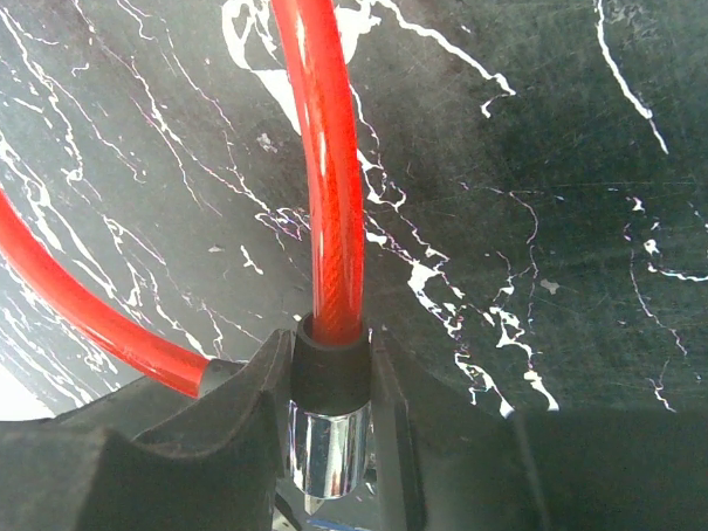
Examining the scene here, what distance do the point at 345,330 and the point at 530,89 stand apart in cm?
7.7

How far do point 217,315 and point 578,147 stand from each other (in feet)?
0.646

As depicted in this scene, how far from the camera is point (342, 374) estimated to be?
0.135 m

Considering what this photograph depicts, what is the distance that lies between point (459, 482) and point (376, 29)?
122 millimetres

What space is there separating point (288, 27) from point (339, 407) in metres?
0.094

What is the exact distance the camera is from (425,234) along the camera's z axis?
0.171m

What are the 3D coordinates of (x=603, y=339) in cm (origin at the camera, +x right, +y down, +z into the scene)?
(8.0, 2.4, 16.4)

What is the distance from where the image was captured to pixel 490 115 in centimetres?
13.7

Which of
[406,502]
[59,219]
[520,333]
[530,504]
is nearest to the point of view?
[530,504]

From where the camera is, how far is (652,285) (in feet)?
0.475

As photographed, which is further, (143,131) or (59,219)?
(59,219)

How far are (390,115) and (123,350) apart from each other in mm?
117

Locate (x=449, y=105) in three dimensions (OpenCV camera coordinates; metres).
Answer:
(0.026, -0.044, 0.141)

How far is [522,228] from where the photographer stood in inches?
6.01

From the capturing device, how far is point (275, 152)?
179 millimetres

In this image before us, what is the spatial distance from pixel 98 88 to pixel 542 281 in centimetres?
18.4

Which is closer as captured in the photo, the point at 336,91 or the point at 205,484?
the point at 205,484

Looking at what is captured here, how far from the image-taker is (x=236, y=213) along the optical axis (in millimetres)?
209

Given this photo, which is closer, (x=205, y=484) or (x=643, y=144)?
(x=205, y=484)

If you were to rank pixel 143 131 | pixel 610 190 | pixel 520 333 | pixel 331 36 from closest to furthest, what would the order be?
1. pixel 331 36
2. pixel 610 190
3. pixel 520 333
4. pixel 143 131

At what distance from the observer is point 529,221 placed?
0.150m

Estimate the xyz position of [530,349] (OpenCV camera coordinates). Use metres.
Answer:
(0.063, 0.030, 0.181)

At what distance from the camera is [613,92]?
4.74 inches
